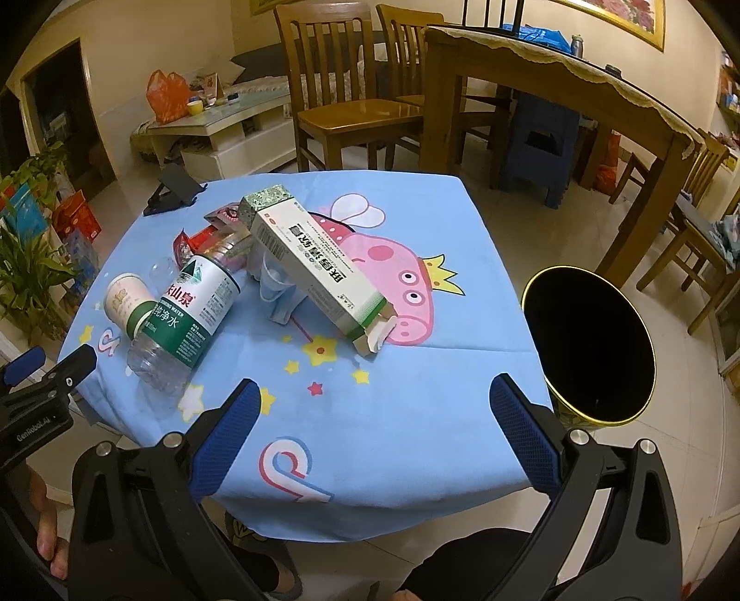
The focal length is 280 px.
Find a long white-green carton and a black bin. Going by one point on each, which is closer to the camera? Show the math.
Long white-green carton: pixel (319, 268), depth: about 21.5 cm
Black bin: pixel (592, 347), depth: about 38.0 cm
Depths: 21.5 < 38.0
Closer: long white-green carton
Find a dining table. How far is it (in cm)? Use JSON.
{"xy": [555, 88], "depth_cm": 45.6}
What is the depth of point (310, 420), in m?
0.199
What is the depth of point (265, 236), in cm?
21.3
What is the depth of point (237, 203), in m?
0.373
